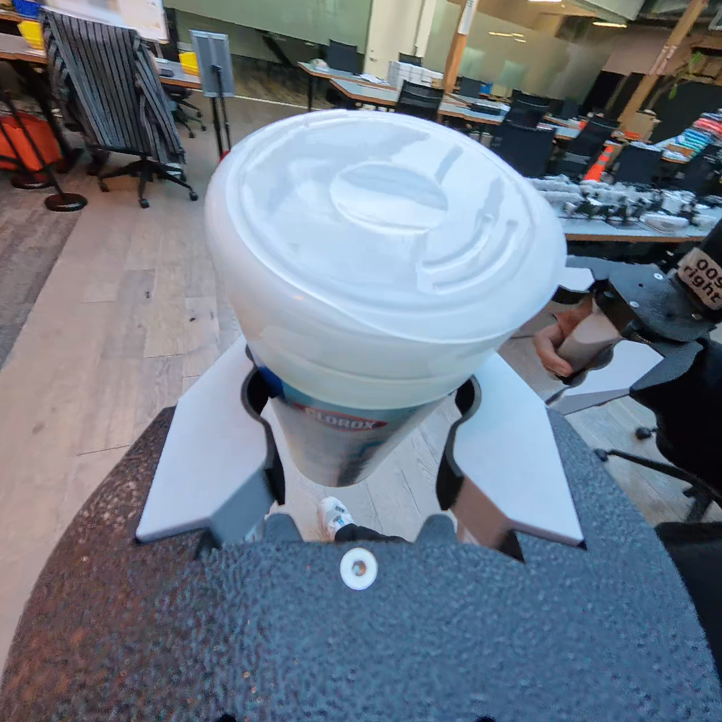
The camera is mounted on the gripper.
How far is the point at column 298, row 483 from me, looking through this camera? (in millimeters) 1166 mm
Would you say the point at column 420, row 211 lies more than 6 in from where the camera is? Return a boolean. false
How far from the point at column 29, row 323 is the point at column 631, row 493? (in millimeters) 2928 mm
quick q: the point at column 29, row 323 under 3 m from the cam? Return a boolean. true
